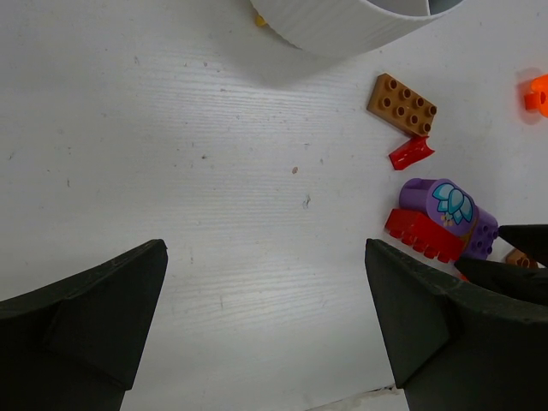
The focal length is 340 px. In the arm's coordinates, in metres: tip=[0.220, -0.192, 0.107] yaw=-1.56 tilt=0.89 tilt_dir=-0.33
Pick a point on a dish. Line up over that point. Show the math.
Dish: pixel (342, 26)
Where the gripper would land: (216, 225)
Error right in the picture ≈ 0.056 m
Error up in the picture ≈ 0.114 m
Picture right, in the arm's axes = (cos(yaw), sin(yaw)) = (cos(-1.56), sin(-1.56)) = (0.011, -1.000)
Picture up, in the arm's axes = (-sin(yaw), cos(yaw)) = (1.000, 0.011)
Move = error right × picture right + error up × picture up = 0.056 × (0.011, -1.000) + 0.114 × (1.000, 0.011) = (0.115, -0.055) m
New position = tip + move = (0.220, -0.192) + (0.115, -0.055) = (0.335, -0.247) m
Distance to move = √(0.115² + (-0.055)²) = 0.127 m
Lined up to begin with (within 0.02 m)? 0.127 ≥ 0.02, so no
